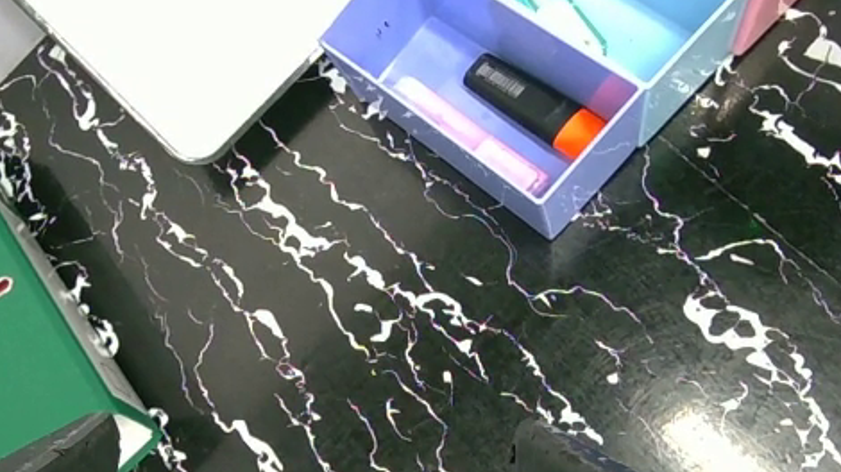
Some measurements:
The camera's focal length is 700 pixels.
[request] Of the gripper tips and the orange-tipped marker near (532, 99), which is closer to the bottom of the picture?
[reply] the gripper tips
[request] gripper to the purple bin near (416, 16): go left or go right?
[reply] right
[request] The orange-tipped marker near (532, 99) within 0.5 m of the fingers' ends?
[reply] yes
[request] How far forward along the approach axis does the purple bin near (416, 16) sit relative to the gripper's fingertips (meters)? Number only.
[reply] 0.365
